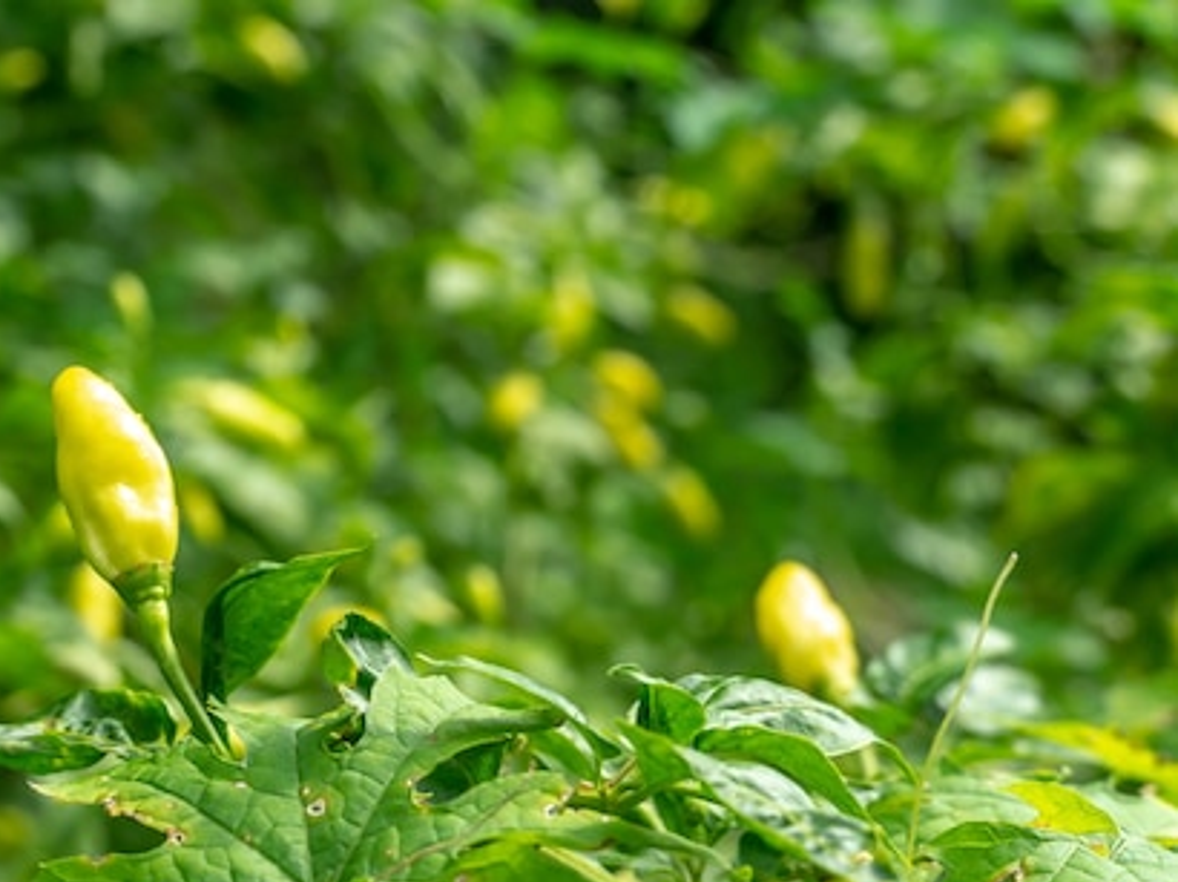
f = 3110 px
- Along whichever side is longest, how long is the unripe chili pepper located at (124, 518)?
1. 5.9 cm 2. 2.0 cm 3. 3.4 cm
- 1. 5.9 cm
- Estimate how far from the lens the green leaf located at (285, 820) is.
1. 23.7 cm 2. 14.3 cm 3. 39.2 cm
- 3. 39.2 cm
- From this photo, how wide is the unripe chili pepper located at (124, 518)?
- 1.5 cm.
